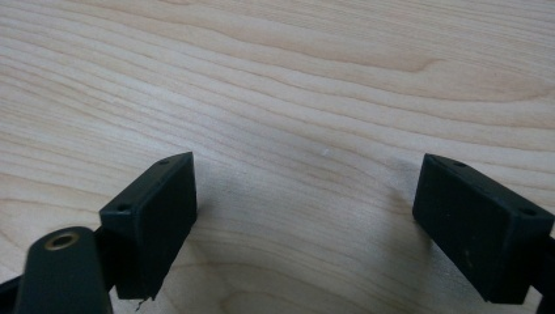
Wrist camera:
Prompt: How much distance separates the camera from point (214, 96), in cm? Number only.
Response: 12.7

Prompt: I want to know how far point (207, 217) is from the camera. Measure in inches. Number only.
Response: 4.0

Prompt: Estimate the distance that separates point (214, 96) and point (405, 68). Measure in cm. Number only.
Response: 9.0

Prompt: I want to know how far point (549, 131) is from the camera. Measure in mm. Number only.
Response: 116

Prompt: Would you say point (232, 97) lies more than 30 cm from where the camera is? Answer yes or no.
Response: no

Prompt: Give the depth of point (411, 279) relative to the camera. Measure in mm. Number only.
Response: 91

